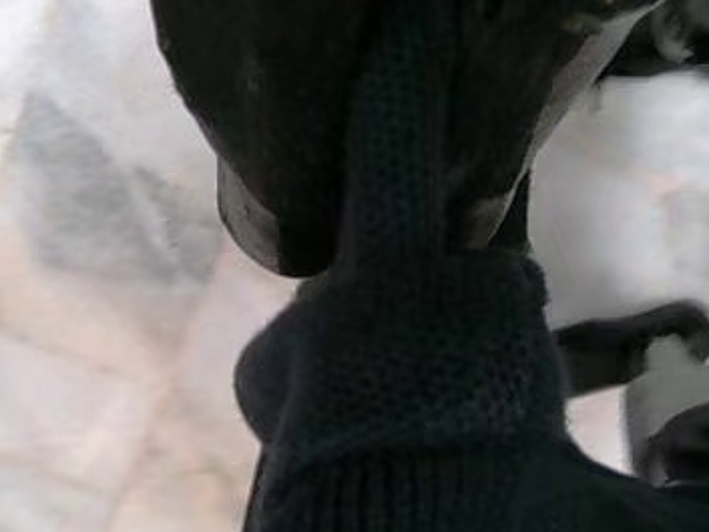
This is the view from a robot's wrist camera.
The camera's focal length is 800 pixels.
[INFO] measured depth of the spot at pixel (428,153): 62 millimeters
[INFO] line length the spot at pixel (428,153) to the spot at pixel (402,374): 17 millimeters
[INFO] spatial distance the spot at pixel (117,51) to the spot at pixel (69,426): 392 millimeters
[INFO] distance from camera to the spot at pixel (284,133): 65 millimeters
